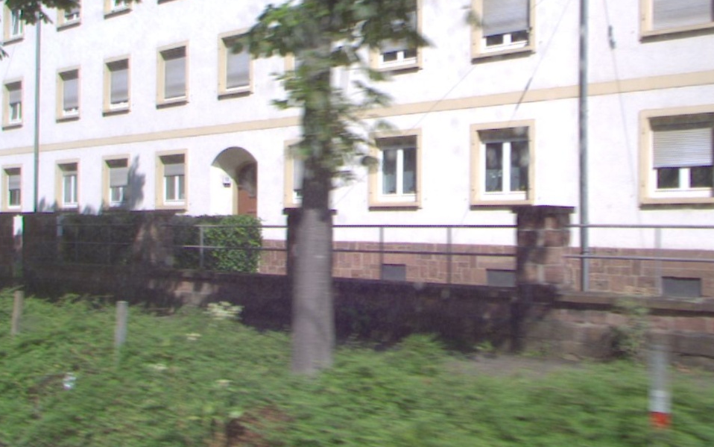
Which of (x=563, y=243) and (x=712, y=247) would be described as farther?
(x=712, y=247)

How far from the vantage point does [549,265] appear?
26.4 ft

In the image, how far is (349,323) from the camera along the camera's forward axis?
972 cm

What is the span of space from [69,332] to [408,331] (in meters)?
4.16

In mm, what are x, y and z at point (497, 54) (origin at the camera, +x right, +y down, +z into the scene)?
(2919, -3374, 15009)

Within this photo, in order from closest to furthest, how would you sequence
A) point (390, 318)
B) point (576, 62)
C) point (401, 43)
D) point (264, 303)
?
point (401, 43)
point (390, 318)
point (264, 303)
point (576, 62)

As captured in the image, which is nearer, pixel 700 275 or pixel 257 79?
pixel 700 275

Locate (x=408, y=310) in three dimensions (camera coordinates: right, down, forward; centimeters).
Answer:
(65, 105, 918)

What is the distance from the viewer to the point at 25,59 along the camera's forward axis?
27003mm

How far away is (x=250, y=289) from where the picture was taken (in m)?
11.0

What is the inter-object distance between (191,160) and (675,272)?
44.8 feet

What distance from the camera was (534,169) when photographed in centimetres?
1460

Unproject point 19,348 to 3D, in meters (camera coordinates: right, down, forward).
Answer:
(-2.79, 1.00, 6.23)

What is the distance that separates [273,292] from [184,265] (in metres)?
4.17

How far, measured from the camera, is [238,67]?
20278mm

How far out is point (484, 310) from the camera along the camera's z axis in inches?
337

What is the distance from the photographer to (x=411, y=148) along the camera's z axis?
1679 cm

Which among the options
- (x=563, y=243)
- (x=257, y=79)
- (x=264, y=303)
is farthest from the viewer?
(x=257, y=79)

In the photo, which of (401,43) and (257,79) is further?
(257,79)

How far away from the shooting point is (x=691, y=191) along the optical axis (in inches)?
507

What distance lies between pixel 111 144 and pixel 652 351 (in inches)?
785

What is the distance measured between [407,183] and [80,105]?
13.0 metres

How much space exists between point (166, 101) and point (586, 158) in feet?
42.9
